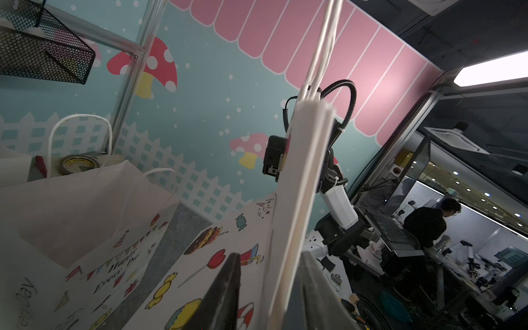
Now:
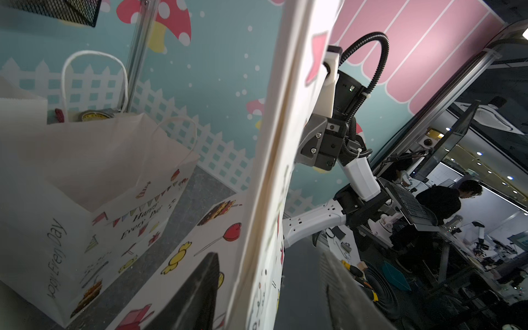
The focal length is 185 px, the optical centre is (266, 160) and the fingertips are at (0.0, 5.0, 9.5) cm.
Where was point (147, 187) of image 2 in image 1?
[125, 236]
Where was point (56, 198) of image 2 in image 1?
[31, 257]
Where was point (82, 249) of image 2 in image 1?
[52, 308]
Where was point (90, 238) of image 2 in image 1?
[62, 294]
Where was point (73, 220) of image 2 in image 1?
[46, 278]
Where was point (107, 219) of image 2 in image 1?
[82, 272]
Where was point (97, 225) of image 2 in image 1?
[70, 280]
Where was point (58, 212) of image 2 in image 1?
[31, 270]
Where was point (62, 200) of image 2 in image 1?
[36, 258]
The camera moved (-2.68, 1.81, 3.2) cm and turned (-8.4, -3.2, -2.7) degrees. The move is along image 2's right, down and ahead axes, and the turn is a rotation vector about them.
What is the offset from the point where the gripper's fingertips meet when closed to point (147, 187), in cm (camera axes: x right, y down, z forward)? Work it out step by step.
Same point in image 1: (125, 236)
Lens distortion: small, but non-square pixels can throw off triangulation
Depth by eye ≈ 27.8 cm
Right of the camera ≈ -18.0 cm
Down from the camera ≈ 3.9 cm
From the fingertips = (right, down, depth) − fingertips = (-18.0, 3.9, 27.8) − (0.0, 5.0, 9.5) = (-18.0, -1.1, 18.3) cm
If I closed now, would that point be between the fingertips? no
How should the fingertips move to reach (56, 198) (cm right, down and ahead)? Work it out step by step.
Same point in image 1: (31, 257)
Lens distortion: small, but non-square pixels can throw off triangulation
Depth by eye ≈ 19.7 cm
Right of the camera ≈ -22.5 cm
Down from the camera ≈ 3.9 cm
From the fingertips = (right, down, depth) − fingertips = (-22.5, 3.9, 19.7) − (0.0, 5.0, 9.5) = (-22.5, -1.1, 10.2) cm
If I closed now, would that point be between the fingertips? no
